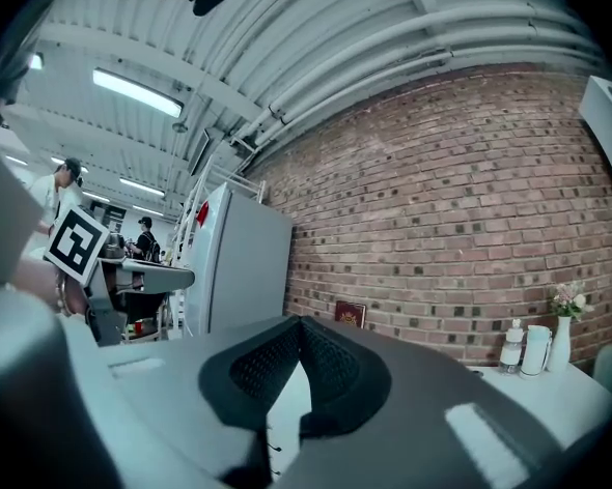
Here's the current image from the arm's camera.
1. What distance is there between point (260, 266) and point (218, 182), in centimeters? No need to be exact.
Roughly 111 cm.
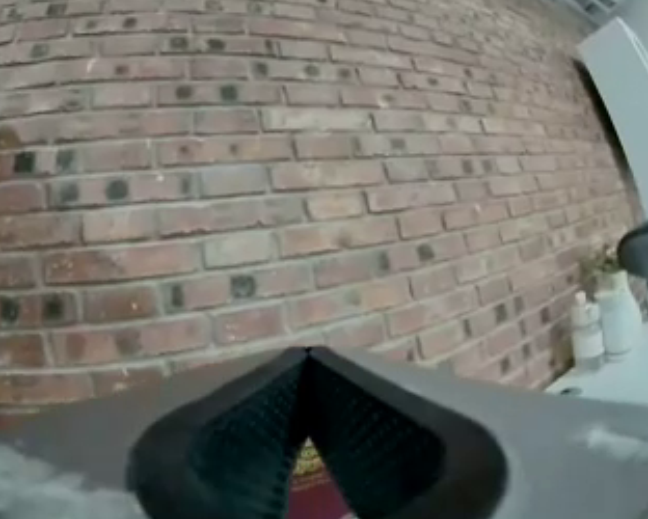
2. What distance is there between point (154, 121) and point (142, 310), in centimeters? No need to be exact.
Roughly 31 cm.
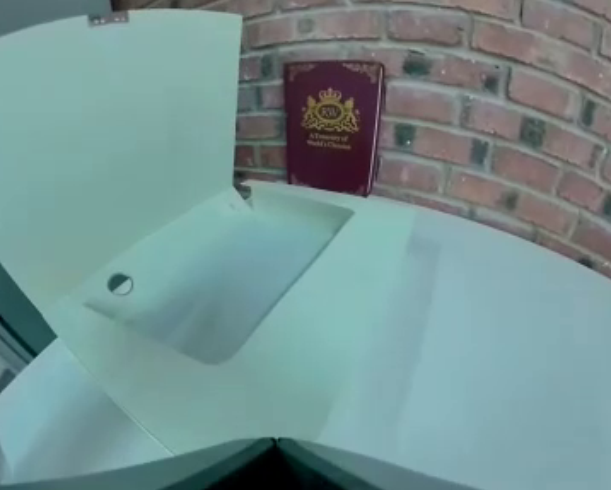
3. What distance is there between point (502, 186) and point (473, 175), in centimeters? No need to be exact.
Roughly 5 cm.
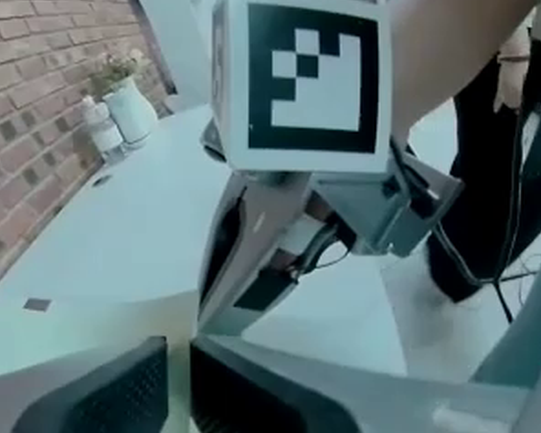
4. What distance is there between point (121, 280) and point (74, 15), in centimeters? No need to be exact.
Roughly 93 cm.
